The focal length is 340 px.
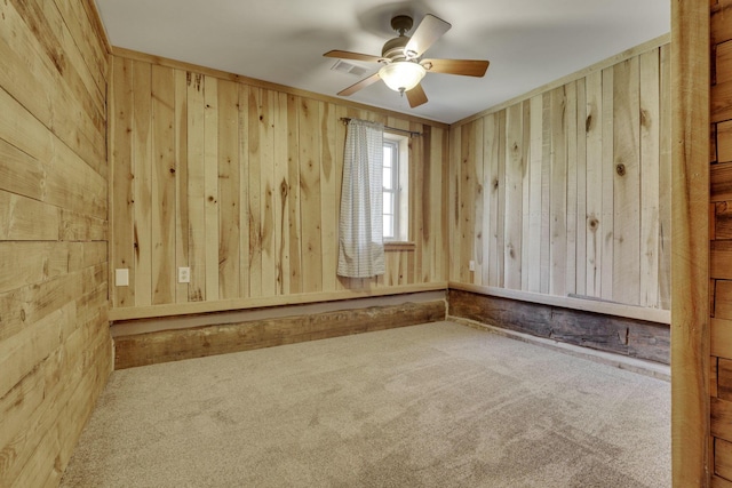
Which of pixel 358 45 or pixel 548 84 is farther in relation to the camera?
pixel 548 84

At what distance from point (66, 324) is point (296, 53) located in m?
2.23

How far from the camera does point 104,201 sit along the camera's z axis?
2285mm

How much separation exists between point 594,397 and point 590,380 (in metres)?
0.30

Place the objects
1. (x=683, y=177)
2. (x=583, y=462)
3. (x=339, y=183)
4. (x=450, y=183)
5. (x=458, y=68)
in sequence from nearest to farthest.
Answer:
(x=683, y=177)
(x=583, y=462)
(x=458, y=68)
(x=339, y=183)
(x=450, y=183)

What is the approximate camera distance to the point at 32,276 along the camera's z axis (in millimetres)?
1152

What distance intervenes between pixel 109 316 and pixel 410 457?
2.27 m

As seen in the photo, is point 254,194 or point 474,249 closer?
point 254,194

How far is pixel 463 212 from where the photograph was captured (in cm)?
396

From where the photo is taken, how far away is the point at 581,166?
112 inches

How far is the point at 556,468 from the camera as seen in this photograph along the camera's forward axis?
140 cm

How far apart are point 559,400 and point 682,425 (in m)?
1.18

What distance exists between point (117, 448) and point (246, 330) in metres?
1.41

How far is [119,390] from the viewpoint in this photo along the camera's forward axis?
212 centimetres

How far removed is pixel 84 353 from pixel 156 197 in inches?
51.1

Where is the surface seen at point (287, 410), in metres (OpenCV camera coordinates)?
(-0.43, 0.92, 1.87)

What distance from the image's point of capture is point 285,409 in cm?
188

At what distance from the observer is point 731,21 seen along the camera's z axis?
881 millimetres

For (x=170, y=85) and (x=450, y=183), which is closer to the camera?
(x=170, y=85)

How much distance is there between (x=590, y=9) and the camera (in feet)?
6.72

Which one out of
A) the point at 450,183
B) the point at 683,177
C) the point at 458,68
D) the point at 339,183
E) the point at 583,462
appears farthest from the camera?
the point at 450,183

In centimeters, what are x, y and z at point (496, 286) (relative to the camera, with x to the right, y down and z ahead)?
(138, 45, 358)

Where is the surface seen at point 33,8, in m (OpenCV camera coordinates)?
(-1.16, -0.82, 1.18)
